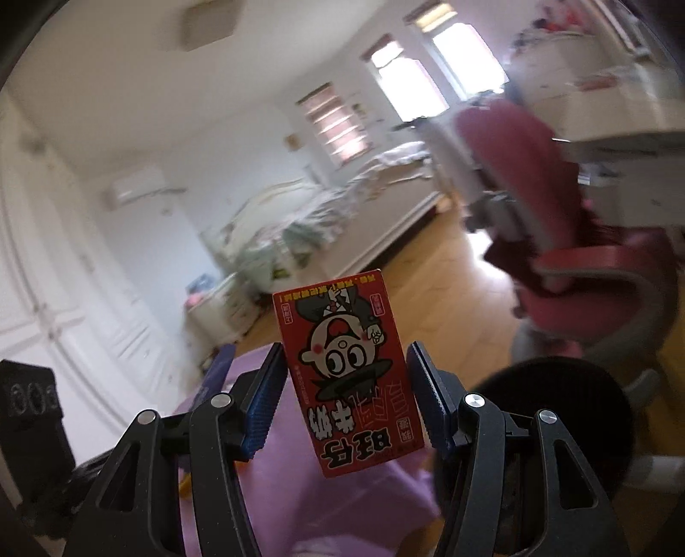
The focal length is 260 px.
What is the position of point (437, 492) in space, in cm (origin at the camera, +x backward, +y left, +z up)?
(-23.5, -11.5, -25.3)

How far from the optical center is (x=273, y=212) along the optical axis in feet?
11.70

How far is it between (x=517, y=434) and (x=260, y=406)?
8.9cm

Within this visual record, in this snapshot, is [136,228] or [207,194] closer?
[136,228]

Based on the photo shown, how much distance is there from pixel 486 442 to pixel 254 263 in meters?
2.87

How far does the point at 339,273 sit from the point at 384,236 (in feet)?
1.69

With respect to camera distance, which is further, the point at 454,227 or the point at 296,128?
the point at 296,128

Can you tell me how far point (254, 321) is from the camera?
9.527 ft

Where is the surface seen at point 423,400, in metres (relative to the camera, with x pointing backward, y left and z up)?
(-0.097, -0.032, -0.047)

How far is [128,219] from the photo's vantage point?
2.15m

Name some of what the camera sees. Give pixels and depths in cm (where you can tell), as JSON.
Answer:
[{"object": "black bin", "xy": [578, 403]}, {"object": "red carton", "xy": [349, 371], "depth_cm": 11.2}]

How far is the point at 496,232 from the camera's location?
19.41 inches

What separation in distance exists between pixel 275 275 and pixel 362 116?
9.995ft

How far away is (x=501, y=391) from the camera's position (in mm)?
339

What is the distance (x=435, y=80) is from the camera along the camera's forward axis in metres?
2.47

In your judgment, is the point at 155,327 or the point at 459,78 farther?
the point at 459,78

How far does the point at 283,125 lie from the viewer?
3629 mm

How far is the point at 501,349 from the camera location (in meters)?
0.89
